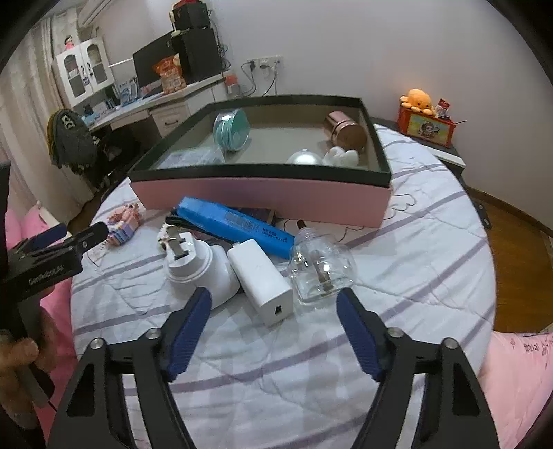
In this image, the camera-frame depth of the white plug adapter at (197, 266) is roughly 5.1 inches.
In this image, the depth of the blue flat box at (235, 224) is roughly 6.5 inches.
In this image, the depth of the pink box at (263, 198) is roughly 7.5 inches.
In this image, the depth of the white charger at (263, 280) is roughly 4.9 inches.
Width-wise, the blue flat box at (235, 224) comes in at 1.0 inches.
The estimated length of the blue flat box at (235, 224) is 3.9 inches.
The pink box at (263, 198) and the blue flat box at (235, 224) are 1.6 inches apart.
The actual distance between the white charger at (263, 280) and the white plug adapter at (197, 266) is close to 1.7 inches.
